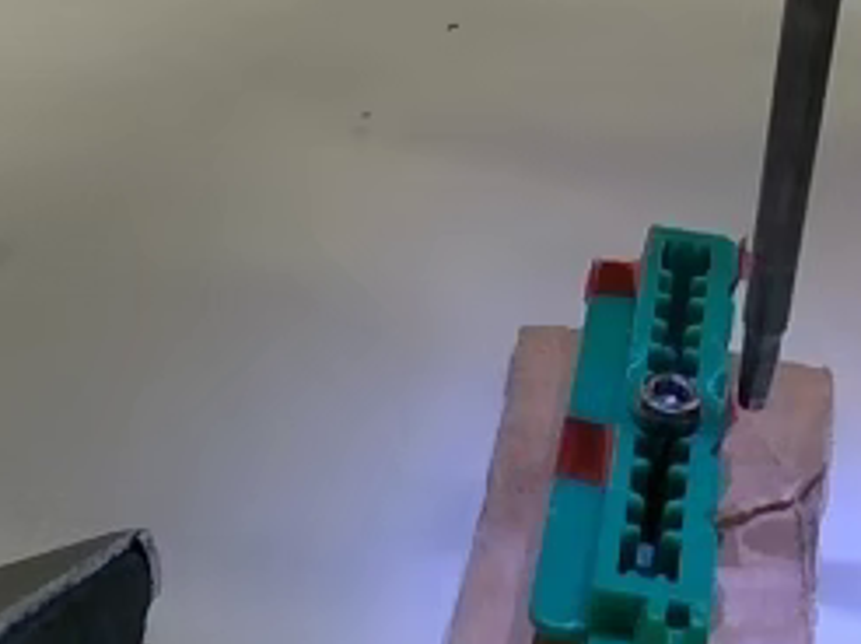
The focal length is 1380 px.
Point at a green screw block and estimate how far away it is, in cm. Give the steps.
Position in the image: (628, 554)
Opposite edges: (553, 484), (717, 500)
Apparent size = √((717 − 553)² + (500 − 484)²) = 165 px
True size ≈ 1.2 cm
Distance = focal length × true size ÷ apparent size = 1380 × 1.2 ÷ 165 = 10.0 cm
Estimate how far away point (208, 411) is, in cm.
12.7
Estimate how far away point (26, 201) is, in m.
0.150
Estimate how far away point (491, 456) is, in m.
0.122
